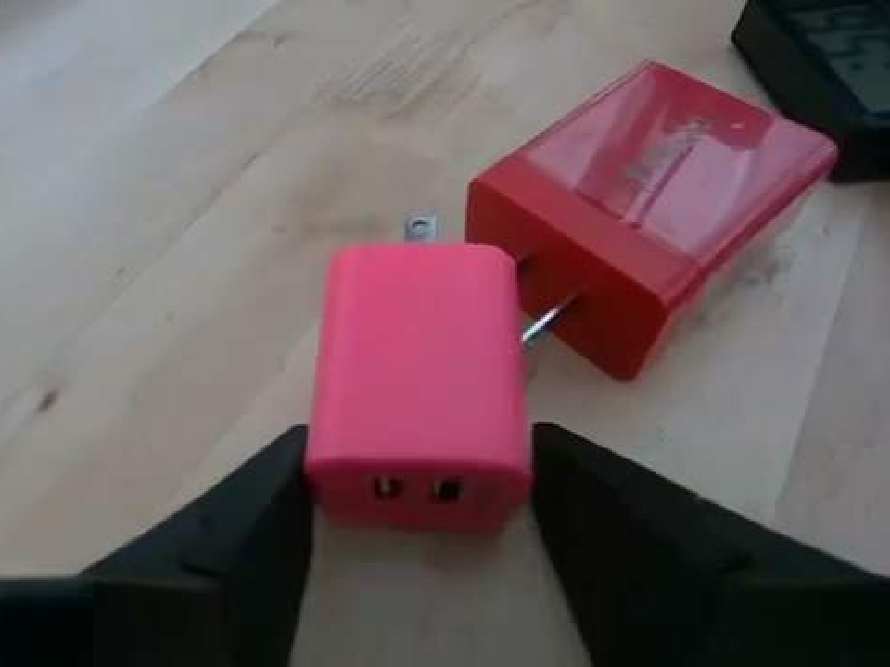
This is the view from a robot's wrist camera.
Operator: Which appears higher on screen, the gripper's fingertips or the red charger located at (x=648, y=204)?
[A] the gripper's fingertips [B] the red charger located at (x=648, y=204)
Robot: B
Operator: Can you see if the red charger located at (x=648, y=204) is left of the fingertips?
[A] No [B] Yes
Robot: A
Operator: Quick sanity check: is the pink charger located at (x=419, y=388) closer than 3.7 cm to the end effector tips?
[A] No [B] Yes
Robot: B
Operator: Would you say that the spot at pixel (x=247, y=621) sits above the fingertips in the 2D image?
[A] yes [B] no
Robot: B
